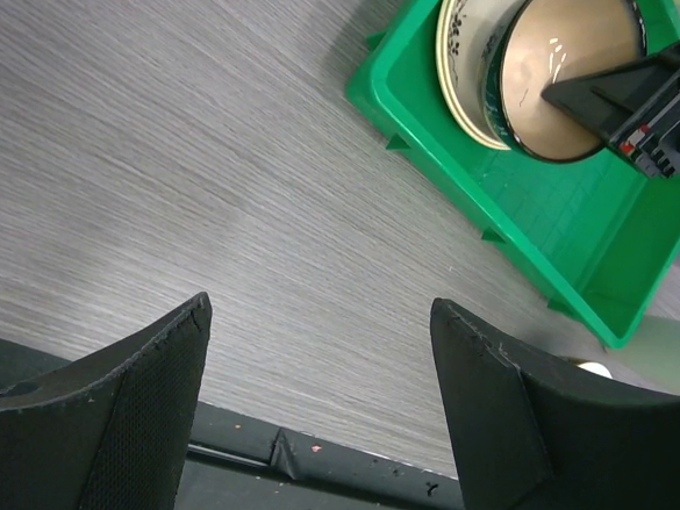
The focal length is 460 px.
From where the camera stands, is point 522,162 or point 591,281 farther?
point 591,281

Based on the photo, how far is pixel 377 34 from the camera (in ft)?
0.979

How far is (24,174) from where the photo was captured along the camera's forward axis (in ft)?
0.789

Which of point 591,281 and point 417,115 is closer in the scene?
point 417,115

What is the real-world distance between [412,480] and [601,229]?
1.062 ft

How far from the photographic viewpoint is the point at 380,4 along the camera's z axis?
314 millimetres

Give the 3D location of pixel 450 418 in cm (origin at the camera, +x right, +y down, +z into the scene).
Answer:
(3.1, 4.6, 12.9)

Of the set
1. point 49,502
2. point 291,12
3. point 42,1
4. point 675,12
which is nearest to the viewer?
point 49,502

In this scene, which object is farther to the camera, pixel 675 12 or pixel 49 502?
pixel 675 12

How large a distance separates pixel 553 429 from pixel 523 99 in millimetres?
318

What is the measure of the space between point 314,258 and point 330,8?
0.170 metres

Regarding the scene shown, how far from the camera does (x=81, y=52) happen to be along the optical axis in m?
0.241

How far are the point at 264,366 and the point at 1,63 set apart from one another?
237 mm

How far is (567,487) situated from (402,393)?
1.116 ft

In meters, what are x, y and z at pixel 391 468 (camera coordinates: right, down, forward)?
(0.048, 0.203, 0.434)

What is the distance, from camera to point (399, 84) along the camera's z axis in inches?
13.07

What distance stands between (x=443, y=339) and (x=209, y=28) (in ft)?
0.768

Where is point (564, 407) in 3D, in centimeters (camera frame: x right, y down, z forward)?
(3.4, 2.3, 6.9)

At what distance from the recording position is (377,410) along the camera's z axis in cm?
38.9

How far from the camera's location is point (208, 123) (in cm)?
27.9

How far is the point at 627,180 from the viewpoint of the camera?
18.99 inches

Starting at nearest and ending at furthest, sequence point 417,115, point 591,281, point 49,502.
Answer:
point 49,502
point 417,115
point 591,281

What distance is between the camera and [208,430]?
0.341m
